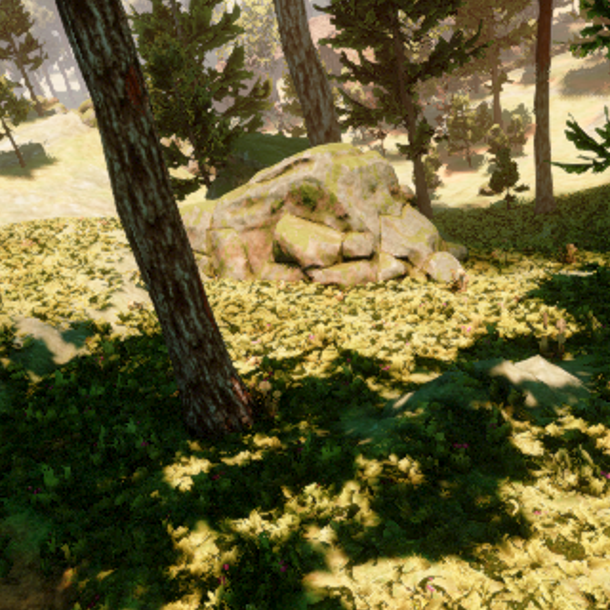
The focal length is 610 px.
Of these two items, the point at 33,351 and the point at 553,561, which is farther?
the point at 33,351

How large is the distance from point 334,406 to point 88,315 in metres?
7.63

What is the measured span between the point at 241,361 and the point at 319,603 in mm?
6623

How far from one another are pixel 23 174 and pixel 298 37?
25.9 meters

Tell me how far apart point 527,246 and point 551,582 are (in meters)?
19.0

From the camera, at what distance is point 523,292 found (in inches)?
608

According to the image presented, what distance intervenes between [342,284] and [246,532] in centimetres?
1109

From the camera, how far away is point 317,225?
18034mm

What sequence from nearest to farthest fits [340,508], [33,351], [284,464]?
[340,508]
[284,464]
[33,351]

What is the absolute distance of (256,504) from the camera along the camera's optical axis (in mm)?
7032

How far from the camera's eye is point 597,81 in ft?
221

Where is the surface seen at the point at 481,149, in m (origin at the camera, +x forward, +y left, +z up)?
(60.99, -16.29, 14.62)

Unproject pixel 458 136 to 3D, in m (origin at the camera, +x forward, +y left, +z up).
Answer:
(55.13, -12.82, 14.41)

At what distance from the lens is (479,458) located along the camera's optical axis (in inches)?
301

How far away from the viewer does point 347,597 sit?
17.9 ft

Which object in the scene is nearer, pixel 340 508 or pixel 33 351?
pixel 340 508

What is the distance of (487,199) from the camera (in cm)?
4147

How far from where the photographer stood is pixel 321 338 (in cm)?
1230

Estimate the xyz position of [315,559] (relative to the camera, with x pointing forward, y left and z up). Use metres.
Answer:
(5.84, -0.08, -2.45)

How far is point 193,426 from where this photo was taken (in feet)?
28.6

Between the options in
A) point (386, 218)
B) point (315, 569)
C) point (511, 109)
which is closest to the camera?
point (315, 569)

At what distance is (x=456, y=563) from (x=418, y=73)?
29.3m
